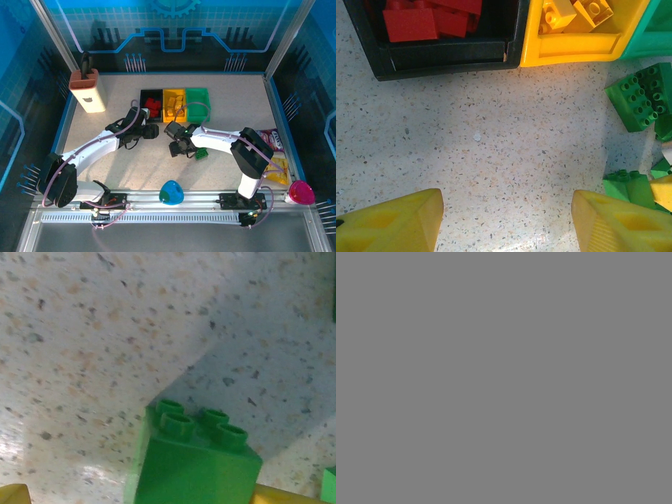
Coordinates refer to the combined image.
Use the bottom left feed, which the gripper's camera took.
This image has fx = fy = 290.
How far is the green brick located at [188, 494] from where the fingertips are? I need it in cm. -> 2.2
